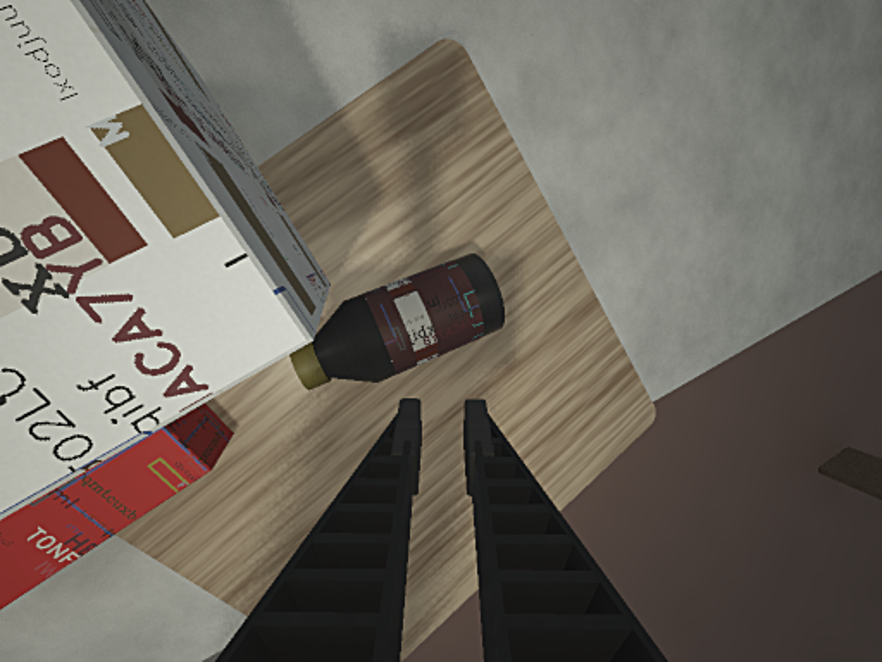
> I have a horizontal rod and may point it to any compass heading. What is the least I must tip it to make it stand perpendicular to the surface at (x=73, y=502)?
90°
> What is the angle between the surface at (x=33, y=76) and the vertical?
90°
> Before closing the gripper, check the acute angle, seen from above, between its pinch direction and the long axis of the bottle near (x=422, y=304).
19°
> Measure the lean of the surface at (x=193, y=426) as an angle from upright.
0°
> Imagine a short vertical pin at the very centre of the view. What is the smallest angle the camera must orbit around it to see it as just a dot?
20°
